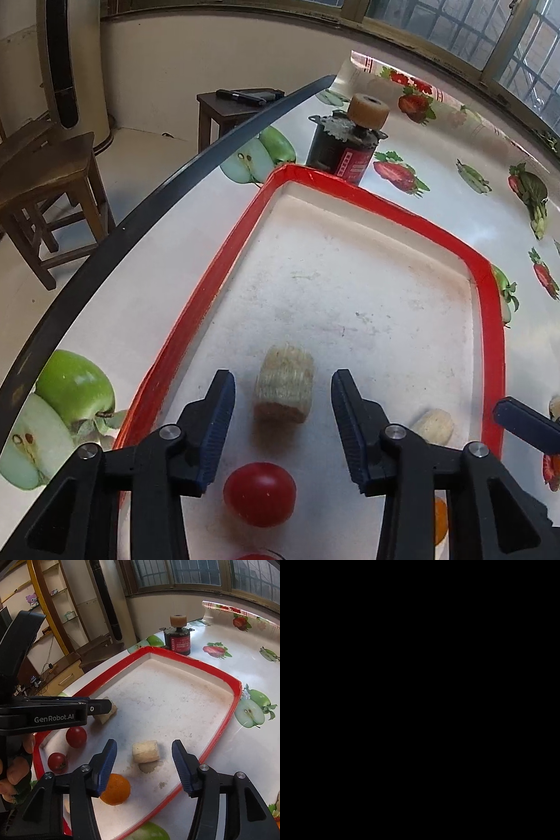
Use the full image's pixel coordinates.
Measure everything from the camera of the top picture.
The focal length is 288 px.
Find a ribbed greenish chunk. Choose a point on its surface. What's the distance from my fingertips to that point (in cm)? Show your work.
Where the fingertips would meet: pixel (281, 378), depth ≈ 13.1 cm
Ribbed greenish chunk: pixel (285, 390), depth ≈ 12.8 cm
Forward = object depth - fingertip depth = 12.8 - 13.1 = -0.3 cm
Right of the fingertips ≈ 0.2 cm
Down from the fingertips ≈ 0.5 cm
Straight-line distance = √(forward² + right² + down²) = √((-0.3)² + 0.2² + 0.5²) = 0.6 cm
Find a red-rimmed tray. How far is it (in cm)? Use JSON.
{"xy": [490, 334], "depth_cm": 18.3}
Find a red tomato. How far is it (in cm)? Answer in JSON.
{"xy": [259, 494], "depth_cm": 10.0}
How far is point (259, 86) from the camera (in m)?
1.086
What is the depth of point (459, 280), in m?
0.225
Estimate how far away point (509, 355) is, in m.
0.201
